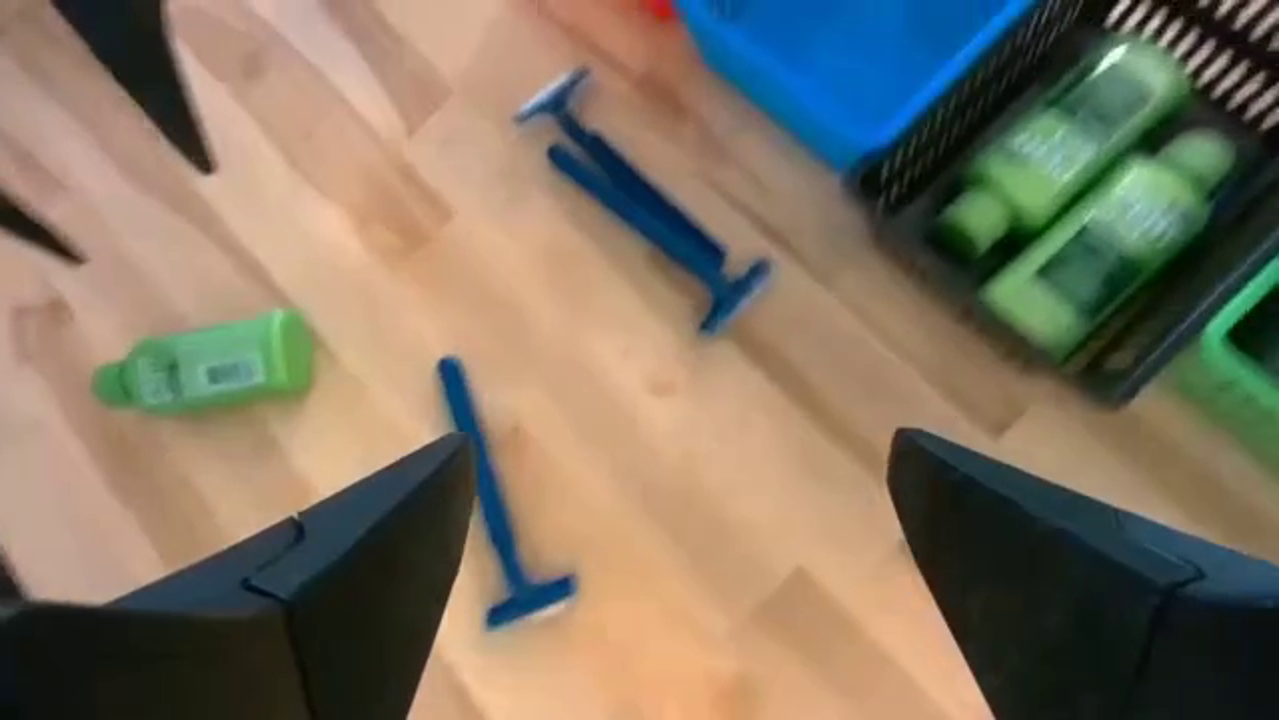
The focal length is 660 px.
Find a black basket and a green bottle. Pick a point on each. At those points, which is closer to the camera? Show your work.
Black basket: at (1220, 33), depth ≈ 24.5 cm
Green bottle: at (232, 363), depth ≈ 28.3 cm
Comparison: 24.5 < 28.3
Answer: black basket
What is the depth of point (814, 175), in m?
0.28
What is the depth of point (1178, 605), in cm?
6.3
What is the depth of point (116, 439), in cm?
31.7
